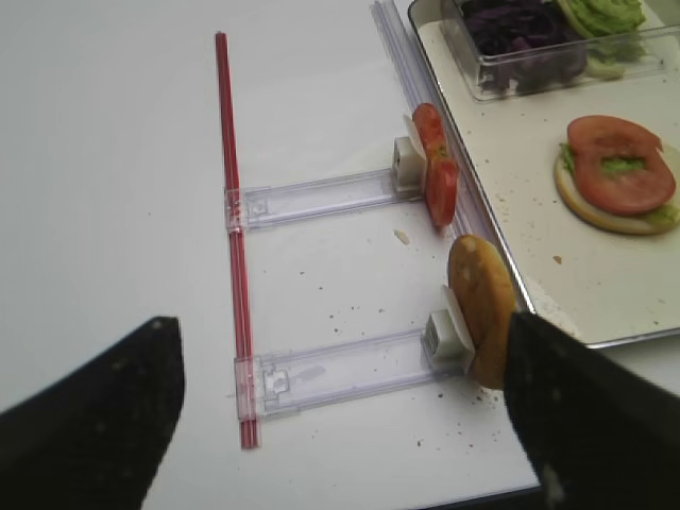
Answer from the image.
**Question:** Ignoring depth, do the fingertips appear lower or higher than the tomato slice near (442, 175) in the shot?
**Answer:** The fingertips are lower in the shot.

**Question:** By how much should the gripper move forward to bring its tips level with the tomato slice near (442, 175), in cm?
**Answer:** Roughly 23 cm.

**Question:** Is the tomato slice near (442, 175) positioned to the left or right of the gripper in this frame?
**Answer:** For the tomato slice near (442, 175), it's right.

